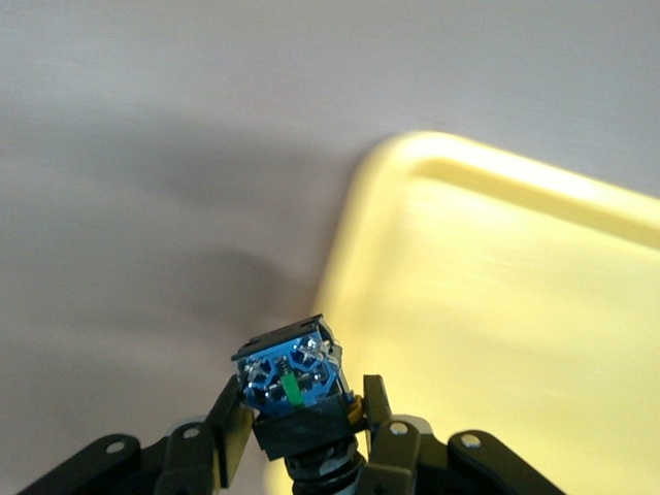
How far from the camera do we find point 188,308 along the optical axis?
266 millimetres

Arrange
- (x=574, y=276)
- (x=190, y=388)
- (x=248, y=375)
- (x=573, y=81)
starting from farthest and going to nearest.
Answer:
1. (x=190, y=388)
2. (x=574, y=276)
3. (x=573, y=81)
4. (x=248, y=375)

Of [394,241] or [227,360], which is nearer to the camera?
[394,241]

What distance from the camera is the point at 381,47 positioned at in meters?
0.226

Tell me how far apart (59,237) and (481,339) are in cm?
28.4

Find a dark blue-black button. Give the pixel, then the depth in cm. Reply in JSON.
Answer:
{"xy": [290, 373], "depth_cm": 13.4}

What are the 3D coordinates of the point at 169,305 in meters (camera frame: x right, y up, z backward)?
(-0.109, -0.038, -0.266)

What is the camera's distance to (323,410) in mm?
131

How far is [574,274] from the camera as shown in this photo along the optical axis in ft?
0.816

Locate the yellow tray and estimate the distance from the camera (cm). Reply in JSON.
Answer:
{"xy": [515, 309], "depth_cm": 25.5}

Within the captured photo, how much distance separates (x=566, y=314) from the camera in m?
0.254

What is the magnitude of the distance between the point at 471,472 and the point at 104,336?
0.852 feet

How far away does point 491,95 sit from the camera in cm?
22.9

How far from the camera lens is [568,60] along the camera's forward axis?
22.3 centimetres

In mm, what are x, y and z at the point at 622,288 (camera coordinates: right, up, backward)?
(183, -25, -249)

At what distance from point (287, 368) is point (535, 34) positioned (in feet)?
0.731

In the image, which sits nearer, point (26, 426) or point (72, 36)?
point (72, 36)

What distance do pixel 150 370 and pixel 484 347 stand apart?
0.228m

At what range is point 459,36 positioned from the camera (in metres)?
0.223
